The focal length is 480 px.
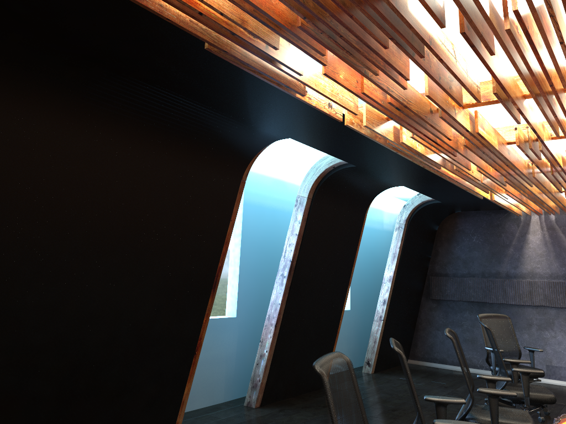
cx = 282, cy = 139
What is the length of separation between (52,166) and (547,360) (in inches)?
350

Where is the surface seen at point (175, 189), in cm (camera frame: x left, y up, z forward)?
(104, -48, 467)

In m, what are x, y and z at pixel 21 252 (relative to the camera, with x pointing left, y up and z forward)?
(1.95, -0.84, 3.62)

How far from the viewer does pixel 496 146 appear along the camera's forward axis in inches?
185

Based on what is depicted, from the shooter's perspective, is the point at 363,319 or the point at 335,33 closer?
the point at 335,33

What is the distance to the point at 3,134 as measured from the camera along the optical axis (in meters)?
3.41

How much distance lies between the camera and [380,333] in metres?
8.77

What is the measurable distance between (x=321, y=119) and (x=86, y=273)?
7.93ft

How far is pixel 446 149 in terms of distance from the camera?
4798mm

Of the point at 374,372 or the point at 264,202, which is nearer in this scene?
the point at 264,202

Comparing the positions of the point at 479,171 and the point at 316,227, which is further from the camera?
the point at 316,227

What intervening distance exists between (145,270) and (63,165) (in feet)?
4.37

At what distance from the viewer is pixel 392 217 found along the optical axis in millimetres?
11462

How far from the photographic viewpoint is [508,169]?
573cm

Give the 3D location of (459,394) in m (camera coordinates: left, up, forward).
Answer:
(-2.68, -3.89, 7.38)

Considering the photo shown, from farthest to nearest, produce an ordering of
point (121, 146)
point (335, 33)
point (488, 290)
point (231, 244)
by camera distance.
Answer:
point (488, 290) > point (231, 244) > point (121, 146) > point (335, 33)

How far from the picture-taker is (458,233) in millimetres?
9995

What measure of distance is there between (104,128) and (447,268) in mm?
8163

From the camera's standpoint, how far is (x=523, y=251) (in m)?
9.21

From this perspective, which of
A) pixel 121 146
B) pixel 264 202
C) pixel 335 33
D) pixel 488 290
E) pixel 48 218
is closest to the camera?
pixel 335 33

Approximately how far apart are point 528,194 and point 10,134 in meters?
6.59

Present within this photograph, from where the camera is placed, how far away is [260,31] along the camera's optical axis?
2725 mm

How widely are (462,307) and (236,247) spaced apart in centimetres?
525
